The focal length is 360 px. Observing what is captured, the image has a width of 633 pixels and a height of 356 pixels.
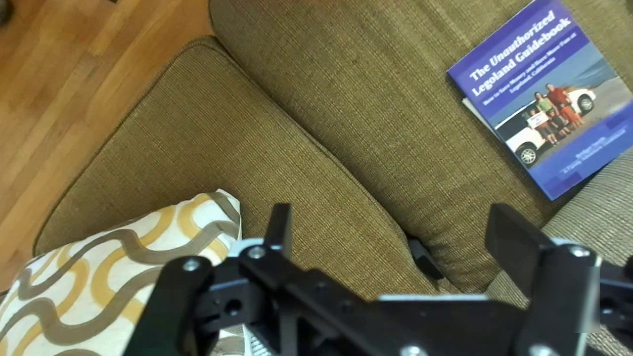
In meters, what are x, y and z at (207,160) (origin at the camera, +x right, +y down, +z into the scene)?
(-0.175, -0.030, 0.573)

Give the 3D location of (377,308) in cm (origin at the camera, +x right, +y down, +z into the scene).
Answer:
(1.3, 2.9, 8.2)

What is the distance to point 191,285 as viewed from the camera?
9.8cm

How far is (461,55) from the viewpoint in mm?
496

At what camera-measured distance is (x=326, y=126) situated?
21.66 inches

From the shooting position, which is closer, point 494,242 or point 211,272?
point 211,272

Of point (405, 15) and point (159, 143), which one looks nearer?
point (405, 15)

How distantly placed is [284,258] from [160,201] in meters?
0.55

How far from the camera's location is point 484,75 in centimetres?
48.8

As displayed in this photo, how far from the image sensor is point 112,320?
0.41 meters

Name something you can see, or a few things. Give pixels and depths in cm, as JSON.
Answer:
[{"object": "black remote", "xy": [429, 264], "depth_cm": 52.0}]

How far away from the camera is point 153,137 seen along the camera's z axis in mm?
590

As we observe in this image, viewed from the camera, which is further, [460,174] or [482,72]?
[460,174]

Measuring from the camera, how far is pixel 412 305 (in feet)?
0.31

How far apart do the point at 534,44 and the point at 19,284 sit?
78.2cm

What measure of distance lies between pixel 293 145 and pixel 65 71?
0.87 m

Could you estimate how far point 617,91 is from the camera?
46.8 cm

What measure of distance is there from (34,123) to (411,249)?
112.9cm
